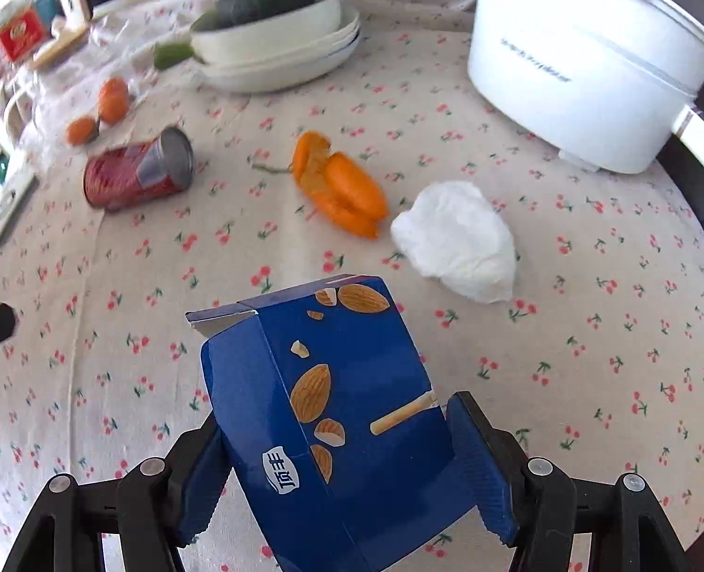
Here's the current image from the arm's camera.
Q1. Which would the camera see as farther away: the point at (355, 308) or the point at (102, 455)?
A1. the point at (102, 455)

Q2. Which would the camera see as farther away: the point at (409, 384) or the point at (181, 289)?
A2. the point at (181, 289)

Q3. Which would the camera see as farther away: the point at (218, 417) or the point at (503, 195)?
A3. the point at (503, 195)

